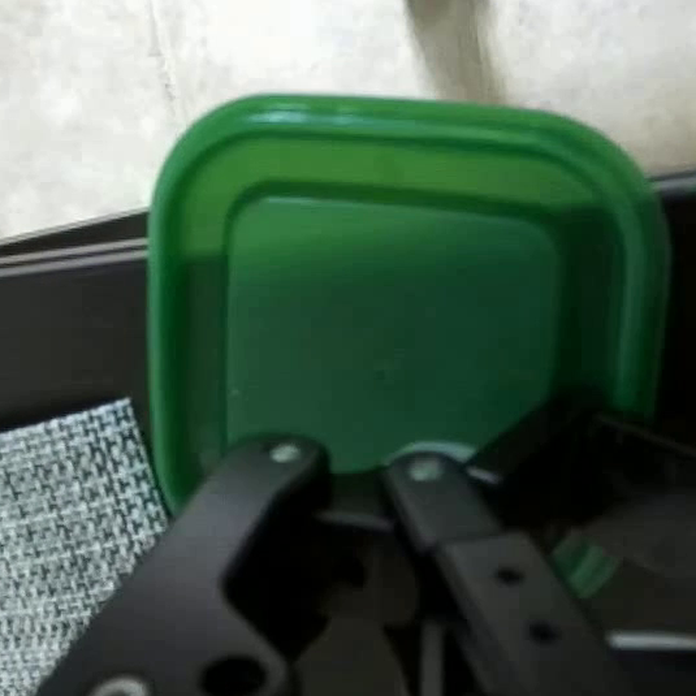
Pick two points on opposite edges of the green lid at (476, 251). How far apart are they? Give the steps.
Actual span ≈ 8.5 cm
Edge pixels: (149, 317), (664, 214)
Span in the image = √((664 - 149)² + (317 - 214)²) = 525 px
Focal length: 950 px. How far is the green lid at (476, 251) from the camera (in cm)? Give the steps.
Distance = focal length × actual span / span in the image = 950 × 8.5 / 525 = 15.4 cm
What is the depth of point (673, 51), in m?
0.819
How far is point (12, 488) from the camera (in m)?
0.183
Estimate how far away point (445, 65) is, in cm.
87.0
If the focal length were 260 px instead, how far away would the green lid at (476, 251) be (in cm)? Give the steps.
Distance = focal length × actual span / span in the image = 260 × 8.5 / 525 = 4.2 cm
